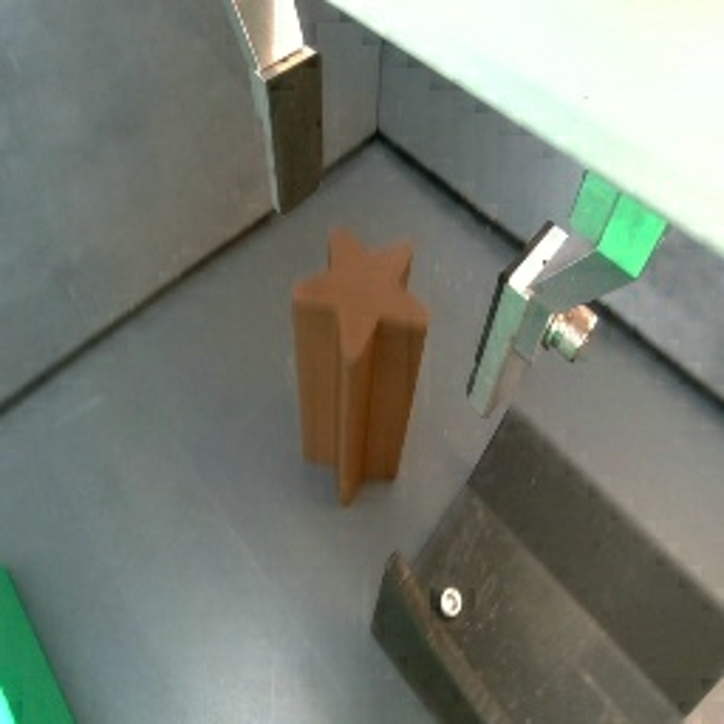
The distance between the camera and pixel <377, 422> comes out to 8.3 in.
The estimated depth of pixel <275, 598> from the camera is 8.5 in.
Between pixel <654, 555> and pixel <66, 320>, the more distant from the lens is pixel <66, 320>.
As far as I can tell, pixel <714, 388> is 10.7 in from the camera.
Comparing pixel <431, 320> with pixel <620, 637>, the nearer to the camera is pixel <620, 637>.
